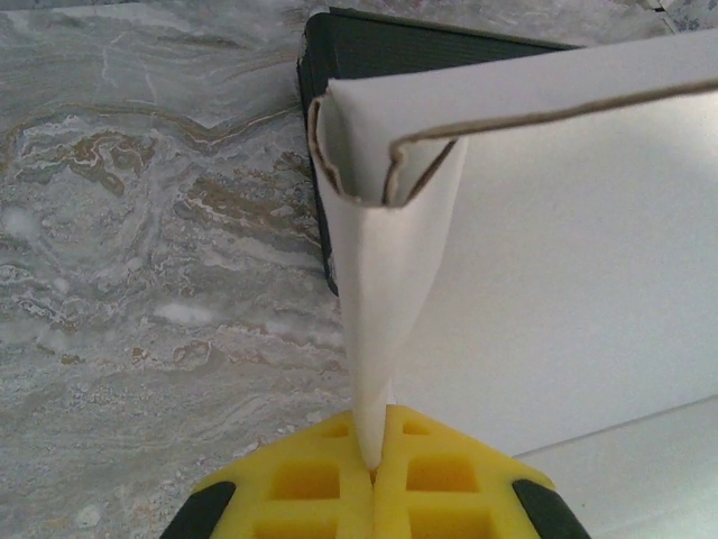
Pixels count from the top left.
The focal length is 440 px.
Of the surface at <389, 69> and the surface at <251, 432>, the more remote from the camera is the surface at <389, 69>.
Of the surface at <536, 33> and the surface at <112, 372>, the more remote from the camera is the surface at <536, 33>.
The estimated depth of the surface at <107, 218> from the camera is eleven inches.
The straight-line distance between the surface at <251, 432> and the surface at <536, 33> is nineteen inches.
